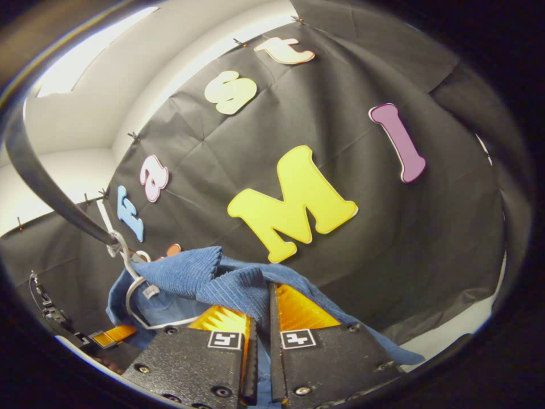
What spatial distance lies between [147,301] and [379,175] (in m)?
0.62

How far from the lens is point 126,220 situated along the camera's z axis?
0.80 metres

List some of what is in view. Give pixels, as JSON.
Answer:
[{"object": "white hanger", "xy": [133, 286]}, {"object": "jacket", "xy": [215, 278]}, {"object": "rail", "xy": [50, 187]}]

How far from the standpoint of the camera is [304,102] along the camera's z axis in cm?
49.7

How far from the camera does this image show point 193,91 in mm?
615

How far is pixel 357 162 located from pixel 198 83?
771 millimetres

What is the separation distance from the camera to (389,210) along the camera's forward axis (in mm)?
464

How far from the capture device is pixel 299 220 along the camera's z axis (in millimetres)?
540

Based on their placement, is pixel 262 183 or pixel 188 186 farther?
pixel 188 186

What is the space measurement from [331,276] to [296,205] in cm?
29.8

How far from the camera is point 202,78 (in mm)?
598

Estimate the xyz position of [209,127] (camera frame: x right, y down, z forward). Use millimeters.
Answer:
(-239, -339, 612)

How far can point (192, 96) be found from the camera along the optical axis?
0.62 metres

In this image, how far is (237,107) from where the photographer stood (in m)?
0.57

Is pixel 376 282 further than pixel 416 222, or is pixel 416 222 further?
pixel 376 282

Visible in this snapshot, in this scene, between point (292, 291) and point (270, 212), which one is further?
point (270, 212)

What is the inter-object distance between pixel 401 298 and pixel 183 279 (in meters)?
0.80

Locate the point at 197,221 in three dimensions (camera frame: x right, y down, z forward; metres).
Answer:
(-0.292, 0.073, 0.661)
